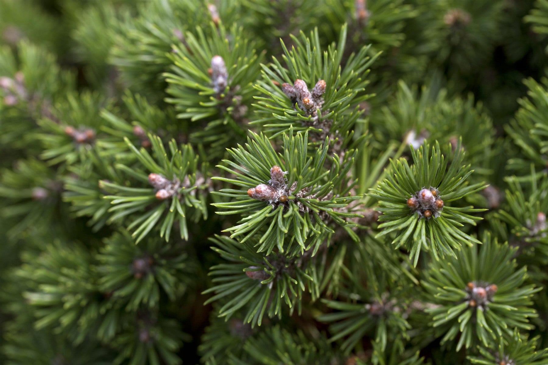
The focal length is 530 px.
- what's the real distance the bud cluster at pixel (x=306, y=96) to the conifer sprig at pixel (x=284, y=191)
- Roughly 5.0 centimeters.
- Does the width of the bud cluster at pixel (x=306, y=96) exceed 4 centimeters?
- No.
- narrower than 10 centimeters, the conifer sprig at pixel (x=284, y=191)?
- Yes.
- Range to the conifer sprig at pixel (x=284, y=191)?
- Roughly 25.3 centimeters.
